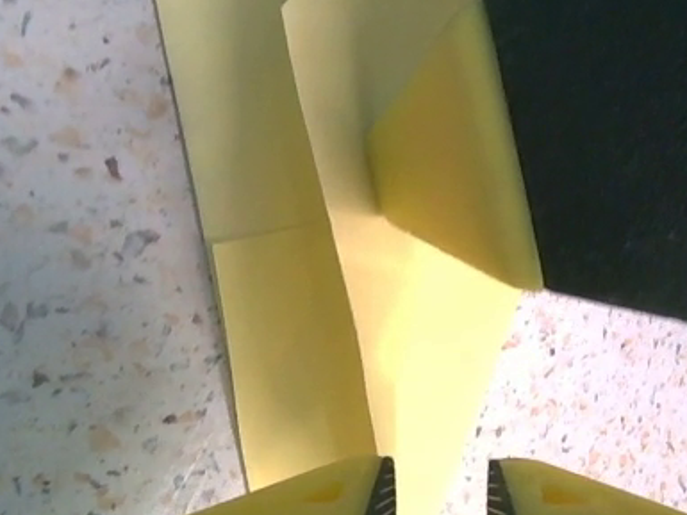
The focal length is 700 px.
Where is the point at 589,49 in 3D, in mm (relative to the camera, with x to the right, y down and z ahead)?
(27, -23, 73)

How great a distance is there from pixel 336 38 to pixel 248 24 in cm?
1.8

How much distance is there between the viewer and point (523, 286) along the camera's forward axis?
0.275 ft

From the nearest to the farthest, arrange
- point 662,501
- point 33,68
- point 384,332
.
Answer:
point 33,68, point 384,332, point 662,501

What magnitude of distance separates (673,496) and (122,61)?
18.6 cm

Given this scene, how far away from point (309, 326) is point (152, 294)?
29 mm

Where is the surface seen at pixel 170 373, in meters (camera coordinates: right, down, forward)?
(-0.027, 0.018, 0.116)

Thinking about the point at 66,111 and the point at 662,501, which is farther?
the point at 662,501

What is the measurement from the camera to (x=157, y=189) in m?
0.12

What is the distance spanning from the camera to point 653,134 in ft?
0.23

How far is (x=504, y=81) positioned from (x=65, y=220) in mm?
68

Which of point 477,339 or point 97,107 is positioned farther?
point 477,339

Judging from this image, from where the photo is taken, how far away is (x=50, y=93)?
0.352 ft

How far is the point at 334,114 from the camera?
0.439ft

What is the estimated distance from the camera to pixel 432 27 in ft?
0.49

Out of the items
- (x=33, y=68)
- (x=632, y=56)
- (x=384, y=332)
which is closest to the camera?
(x=632, y=56)

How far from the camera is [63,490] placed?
0.351ft

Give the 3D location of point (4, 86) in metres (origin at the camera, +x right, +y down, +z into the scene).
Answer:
(-0.048, -0.024, 0.104)

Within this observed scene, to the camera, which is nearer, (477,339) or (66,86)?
(66,86)

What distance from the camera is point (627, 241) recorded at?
0.08 m

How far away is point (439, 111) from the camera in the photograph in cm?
9.3

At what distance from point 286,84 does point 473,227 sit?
0.05m

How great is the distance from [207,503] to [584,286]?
74mm
